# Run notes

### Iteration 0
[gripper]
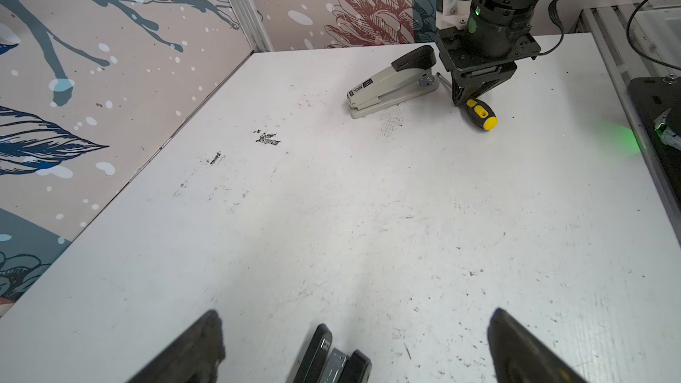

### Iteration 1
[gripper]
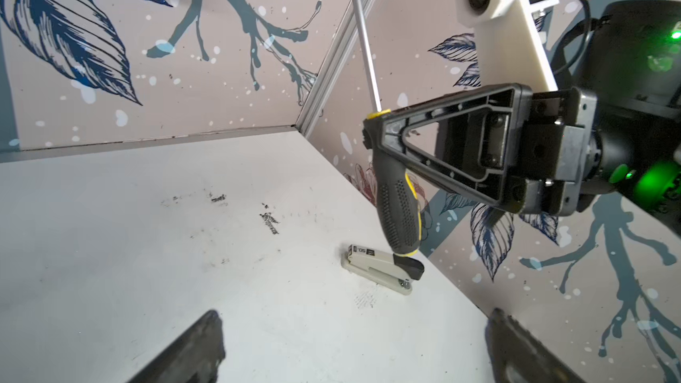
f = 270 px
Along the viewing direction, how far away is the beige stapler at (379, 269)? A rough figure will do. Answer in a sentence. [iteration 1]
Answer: The beige stapler at (379, 269) lies at roughly 490 mm from the camera.
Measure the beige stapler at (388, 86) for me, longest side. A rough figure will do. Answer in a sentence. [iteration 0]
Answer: At its longest, the beige stapler at (388, 86) measures roughly 141 mm.
